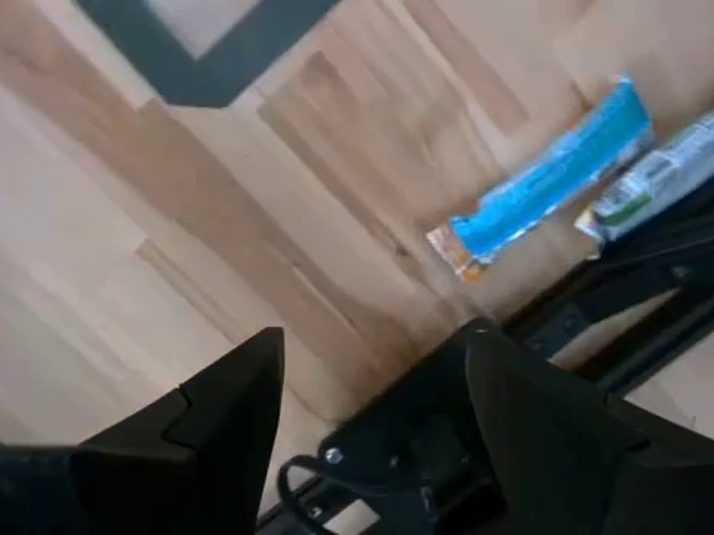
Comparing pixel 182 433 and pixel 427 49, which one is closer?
pixel 182 433

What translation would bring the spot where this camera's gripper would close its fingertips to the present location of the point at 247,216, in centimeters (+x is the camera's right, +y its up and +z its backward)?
(-6.7, 4.8, -15.4)

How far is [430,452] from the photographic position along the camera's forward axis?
9.55 inches

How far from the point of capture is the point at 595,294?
0.261 metres

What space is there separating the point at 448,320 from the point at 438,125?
11.1cm

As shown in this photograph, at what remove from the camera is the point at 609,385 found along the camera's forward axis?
279 millimetres

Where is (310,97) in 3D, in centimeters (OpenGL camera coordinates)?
(-2.5, 8.8, -25.0)

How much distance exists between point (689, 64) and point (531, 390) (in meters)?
0.266

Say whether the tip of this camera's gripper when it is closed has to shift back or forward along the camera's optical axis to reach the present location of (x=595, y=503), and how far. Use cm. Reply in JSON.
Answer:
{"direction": "back", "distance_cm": 4.6}

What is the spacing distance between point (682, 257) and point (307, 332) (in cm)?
20.1

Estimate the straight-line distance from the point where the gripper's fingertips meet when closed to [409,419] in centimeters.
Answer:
18.2

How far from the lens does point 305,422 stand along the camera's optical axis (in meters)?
0.298

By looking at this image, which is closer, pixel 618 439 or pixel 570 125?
pixel 618 439

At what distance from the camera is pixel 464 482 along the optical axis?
22.0 cm

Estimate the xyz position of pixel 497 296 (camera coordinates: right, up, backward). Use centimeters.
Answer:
(8.2, -1.7, -28.5)

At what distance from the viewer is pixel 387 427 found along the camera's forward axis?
277mm

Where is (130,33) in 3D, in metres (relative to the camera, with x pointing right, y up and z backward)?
(-0.113, 0.117, -0.236)

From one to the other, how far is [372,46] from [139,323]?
0.656 ft

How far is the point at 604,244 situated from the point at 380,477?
18.1cm

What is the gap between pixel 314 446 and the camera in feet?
0.993

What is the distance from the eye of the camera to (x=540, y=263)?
28.2 centimetres

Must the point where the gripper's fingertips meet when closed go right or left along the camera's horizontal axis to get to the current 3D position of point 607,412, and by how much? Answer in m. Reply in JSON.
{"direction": "right", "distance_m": 0.028}

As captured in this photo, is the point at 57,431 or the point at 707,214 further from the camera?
the point at 57,431

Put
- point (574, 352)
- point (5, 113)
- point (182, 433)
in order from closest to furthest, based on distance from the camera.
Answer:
point (182, 433) < point (5, 113) < point (574, 352)

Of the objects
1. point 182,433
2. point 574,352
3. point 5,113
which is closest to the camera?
point 182,433

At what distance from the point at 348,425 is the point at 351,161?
151 millimetres

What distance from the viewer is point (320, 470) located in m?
0.281
